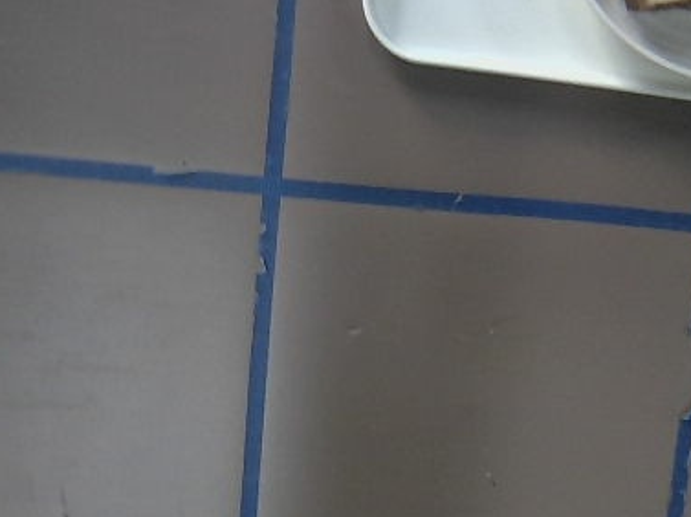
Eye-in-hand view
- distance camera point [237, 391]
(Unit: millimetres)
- 465 mm or so.
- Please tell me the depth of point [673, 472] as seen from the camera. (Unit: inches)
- Approximately 18.5 in.
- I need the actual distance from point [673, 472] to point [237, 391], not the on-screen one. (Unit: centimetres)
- My estimate is 24.5 cm.
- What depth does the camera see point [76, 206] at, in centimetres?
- Its depth is about 45.6 cm.
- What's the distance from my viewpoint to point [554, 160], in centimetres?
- Roughly 46.5 cm.
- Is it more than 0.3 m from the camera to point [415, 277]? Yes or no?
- Yes
